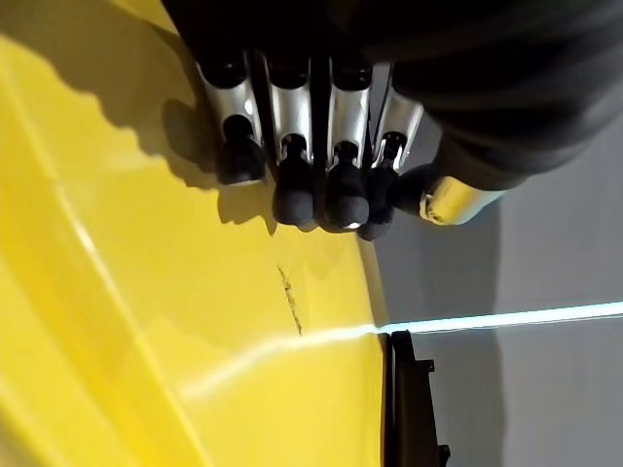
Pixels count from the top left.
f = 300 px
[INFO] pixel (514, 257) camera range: 65.3 centimetres
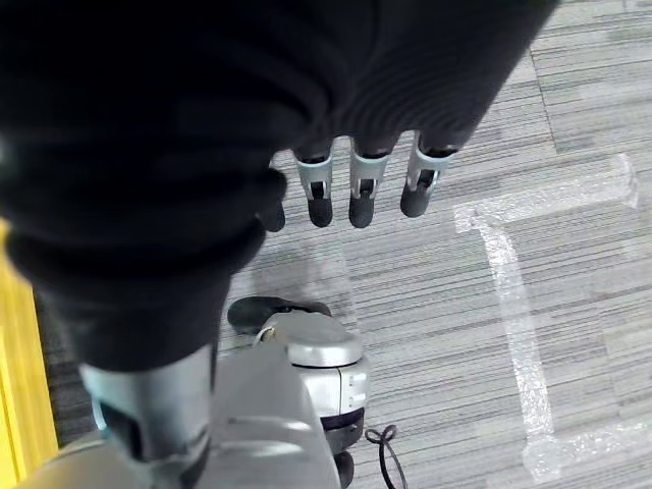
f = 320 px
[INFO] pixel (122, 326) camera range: 7.8 centimetres
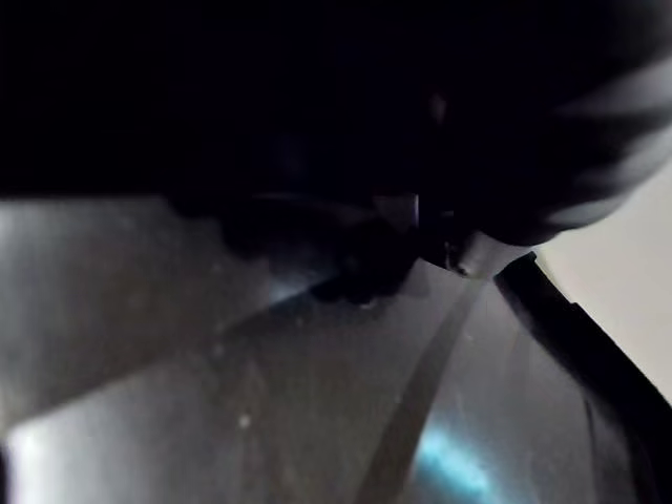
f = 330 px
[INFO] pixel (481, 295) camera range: 11.3 centimetres
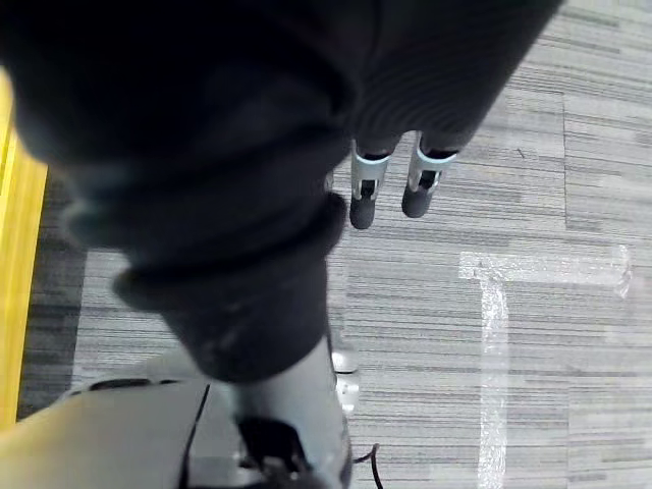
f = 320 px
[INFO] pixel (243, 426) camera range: 9.3 centimetres
